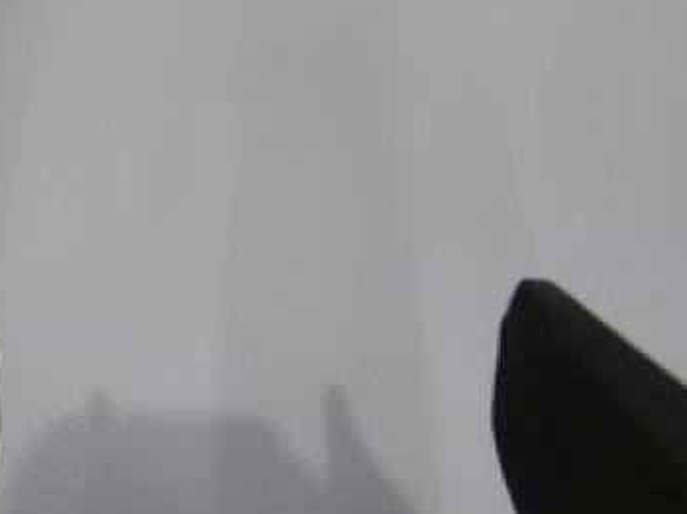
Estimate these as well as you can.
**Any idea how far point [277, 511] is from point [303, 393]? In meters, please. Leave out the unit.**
0.032

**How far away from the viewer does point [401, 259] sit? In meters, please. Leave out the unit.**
0.294

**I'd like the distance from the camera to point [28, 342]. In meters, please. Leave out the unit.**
0.272

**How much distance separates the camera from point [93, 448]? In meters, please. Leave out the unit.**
0.259

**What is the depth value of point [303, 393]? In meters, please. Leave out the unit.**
0.271

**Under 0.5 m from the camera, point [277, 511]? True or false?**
True.

